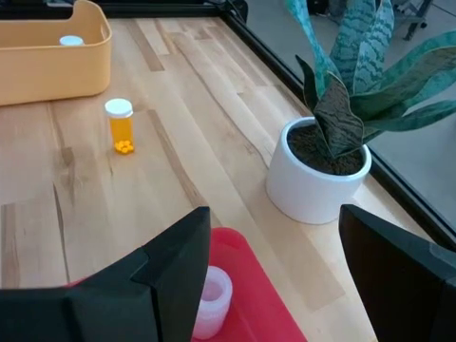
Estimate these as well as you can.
more remote of the orange-tinted bottle @ (119, 125) and the red bin @ (255, 277):
The orange-tinted bottle.
more remote of the spot at pixel (22, 251) and the spot at pixel (438, 128):
The spot at pixel (438, 128).
more remote of the spot at pixel (356, 226) and the spot at pixel (402, 305):
The spot at pixel (356, 226).
more remote of the spot at pixel (381, 119) and the spot at pixel (295, 270):
The spot at pixel (295, 270).
